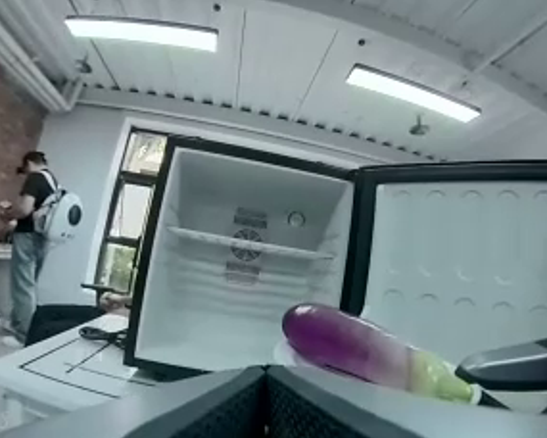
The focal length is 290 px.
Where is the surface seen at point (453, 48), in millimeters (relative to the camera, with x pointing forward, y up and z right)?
(1929, 1347, 1435)

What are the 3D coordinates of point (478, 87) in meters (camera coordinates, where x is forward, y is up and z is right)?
(2.287, 1.230, 1.919)

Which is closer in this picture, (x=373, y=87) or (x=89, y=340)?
(x=89, y=340)

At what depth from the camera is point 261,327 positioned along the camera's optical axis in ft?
2.463

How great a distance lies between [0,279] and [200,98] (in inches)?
126.88

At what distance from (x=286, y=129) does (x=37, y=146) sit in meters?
3.349

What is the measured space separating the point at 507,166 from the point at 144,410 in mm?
581

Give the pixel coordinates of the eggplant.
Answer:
(380, 348)

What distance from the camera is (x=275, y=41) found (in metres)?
2.316

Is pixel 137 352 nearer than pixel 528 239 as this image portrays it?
No

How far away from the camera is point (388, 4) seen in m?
1.741

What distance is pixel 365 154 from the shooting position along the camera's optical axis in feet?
12.552

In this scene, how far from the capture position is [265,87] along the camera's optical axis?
3.033 m

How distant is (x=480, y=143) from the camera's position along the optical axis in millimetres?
3217

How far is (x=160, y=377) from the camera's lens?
1.727 ft

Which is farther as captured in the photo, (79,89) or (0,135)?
(79,89)

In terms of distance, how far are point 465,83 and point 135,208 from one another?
395.7 centimetres

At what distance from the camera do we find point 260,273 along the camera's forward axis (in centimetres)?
77.4
